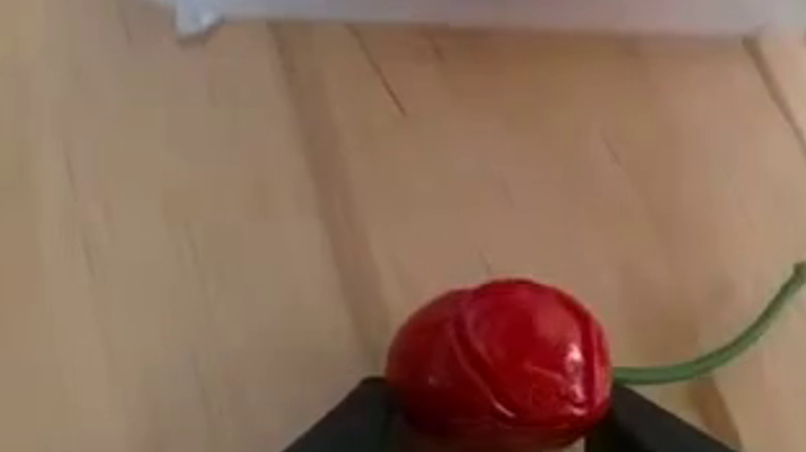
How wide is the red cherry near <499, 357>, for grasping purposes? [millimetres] 26mm
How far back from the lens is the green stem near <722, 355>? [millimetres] 121mm
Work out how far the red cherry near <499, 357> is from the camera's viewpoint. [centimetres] 9.2cm
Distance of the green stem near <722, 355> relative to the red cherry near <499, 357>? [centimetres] 4.5cm
